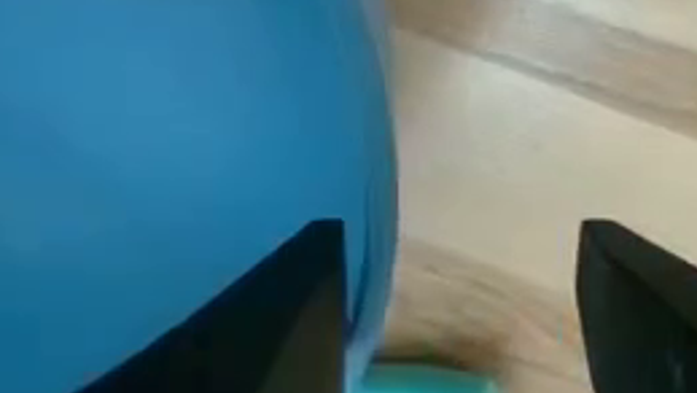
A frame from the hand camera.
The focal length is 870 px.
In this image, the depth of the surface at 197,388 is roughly 6.6 cm.
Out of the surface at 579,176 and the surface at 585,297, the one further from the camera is the surface at 579,176.
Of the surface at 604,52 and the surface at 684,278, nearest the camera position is the surface at 684,278.
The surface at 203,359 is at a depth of 7.1 cm.
